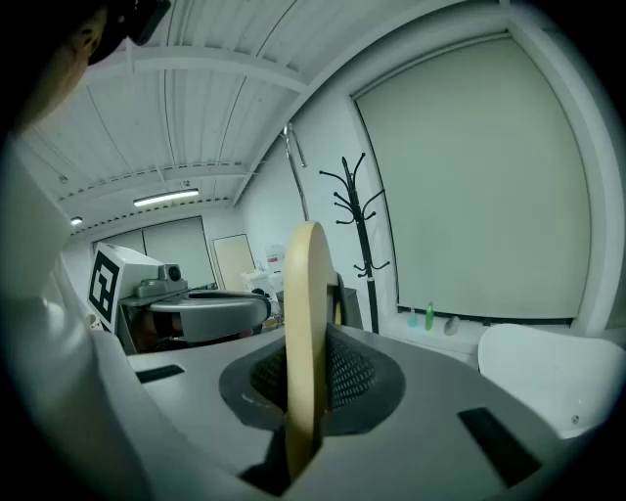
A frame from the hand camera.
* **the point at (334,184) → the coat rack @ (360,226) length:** 0.64 m.
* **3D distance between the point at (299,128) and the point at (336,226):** 1.24 m.
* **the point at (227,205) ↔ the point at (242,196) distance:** 0.78 m.
